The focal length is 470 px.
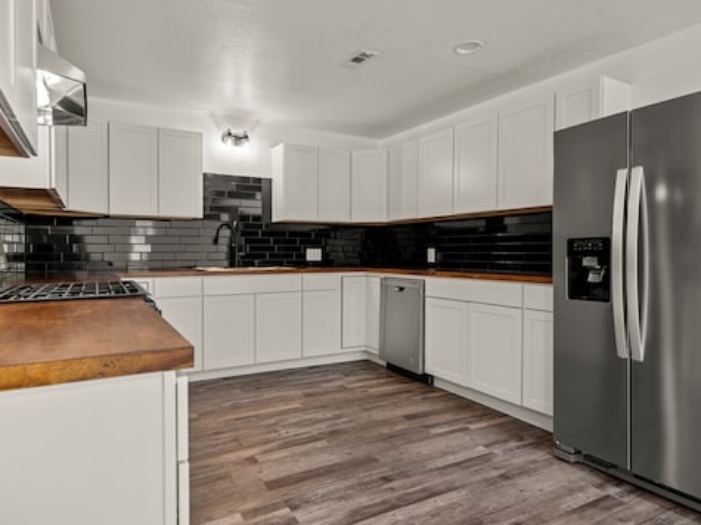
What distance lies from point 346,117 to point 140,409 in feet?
13.2

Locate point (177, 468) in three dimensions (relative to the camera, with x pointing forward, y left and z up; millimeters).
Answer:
(1001, 370, -438)

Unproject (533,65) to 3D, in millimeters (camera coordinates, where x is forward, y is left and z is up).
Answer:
(3296, -1258, 1365)

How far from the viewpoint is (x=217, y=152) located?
439 centimetres

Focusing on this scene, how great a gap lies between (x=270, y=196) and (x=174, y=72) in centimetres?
159

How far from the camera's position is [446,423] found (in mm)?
2993

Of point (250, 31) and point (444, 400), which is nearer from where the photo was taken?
point (250, 31)

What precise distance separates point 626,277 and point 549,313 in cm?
69

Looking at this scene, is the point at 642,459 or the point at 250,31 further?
the point at 250,31

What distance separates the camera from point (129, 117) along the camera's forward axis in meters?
3.98

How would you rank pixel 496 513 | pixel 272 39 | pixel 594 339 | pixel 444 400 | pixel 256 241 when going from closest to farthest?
1. pixel 496 513
2. pixel 594 339
3. pixel 272 39
4. pixel 444 400
5. pixel 256 241

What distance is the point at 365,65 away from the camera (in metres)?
3.28

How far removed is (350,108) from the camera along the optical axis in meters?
4.25

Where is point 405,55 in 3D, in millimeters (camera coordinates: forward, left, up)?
(3112, -356, 1376)

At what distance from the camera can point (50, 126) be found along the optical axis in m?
1.96

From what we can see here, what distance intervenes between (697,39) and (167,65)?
3.26m

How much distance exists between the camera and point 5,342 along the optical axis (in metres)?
0.95

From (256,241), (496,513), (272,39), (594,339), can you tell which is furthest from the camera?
(256,241)

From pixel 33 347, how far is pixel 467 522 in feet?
5.66

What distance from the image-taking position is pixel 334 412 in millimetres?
3147

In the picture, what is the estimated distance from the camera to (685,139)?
202 centimetres

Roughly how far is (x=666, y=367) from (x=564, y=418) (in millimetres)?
609

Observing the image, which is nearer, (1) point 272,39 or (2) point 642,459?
(2) point 642,459
